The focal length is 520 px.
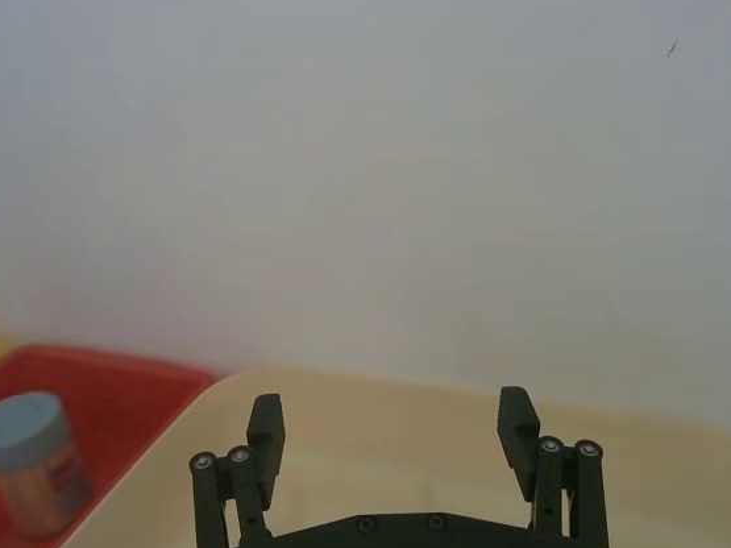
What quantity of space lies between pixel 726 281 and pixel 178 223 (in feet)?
1.075

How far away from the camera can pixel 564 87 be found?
232 millimetres

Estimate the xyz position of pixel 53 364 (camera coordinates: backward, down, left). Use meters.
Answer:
(-0.389, 0.068, 0.237)

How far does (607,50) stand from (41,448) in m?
0.343

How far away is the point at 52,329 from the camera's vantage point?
47.2 centimetres

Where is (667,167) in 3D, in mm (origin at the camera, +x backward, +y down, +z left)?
(-232, -48, -136)

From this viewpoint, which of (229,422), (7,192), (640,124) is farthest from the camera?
(7,192)

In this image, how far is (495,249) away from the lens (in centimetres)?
28.2

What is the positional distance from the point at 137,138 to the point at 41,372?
0.642 feet

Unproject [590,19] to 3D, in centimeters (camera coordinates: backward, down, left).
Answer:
(-21.6, -10.6, -9.4)

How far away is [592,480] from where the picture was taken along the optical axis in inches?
5.25

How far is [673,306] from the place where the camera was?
0.260 m

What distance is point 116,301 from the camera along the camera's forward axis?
1.398 ft

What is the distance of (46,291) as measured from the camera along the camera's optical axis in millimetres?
453

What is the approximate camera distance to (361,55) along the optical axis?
260mm

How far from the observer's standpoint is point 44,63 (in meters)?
0.338

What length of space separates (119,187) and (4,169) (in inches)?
4.48

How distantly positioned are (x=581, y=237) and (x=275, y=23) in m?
0.191

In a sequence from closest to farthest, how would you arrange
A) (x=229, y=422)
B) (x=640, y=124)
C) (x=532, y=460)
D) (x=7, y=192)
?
(x=532, y=460) → (x=640, y=124) → (x=229, y=422) → (x=7, y=192)

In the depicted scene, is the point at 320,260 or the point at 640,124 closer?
the point at 640,124

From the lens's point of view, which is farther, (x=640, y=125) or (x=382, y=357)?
(x=382, y=357)

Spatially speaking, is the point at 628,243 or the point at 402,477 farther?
the point at 402,477

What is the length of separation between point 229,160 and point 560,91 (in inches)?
7.55
